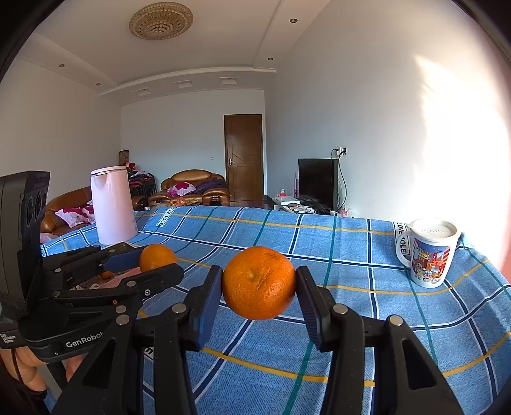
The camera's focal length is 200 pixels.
Query: If the wrist rolled 180 degrees so the camera is upside down, would the orange at [258, 280] show up to the left or right of the pink kettle?
Result: left
Query: Is a small rightward camera yaw a good way to centre the pink kettle?
Result: no
Query: Compared with the pink kettle, does the orange at [258, 280] need the focus ring turned more toward infinity?
Result: no
